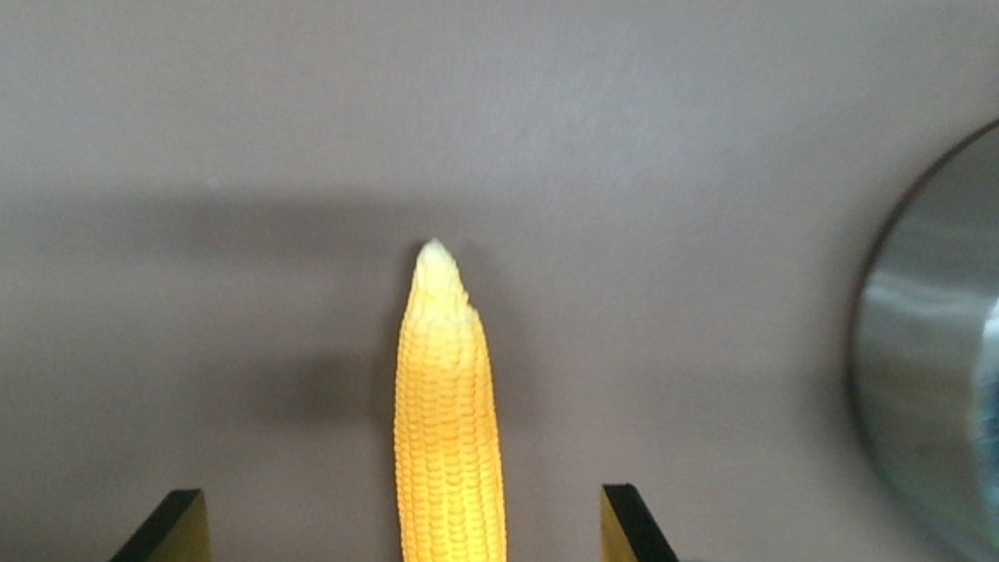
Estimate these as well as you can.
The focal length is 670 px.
- the corn z-depth: 267 mm
- the corn left-right relation to gripper: right
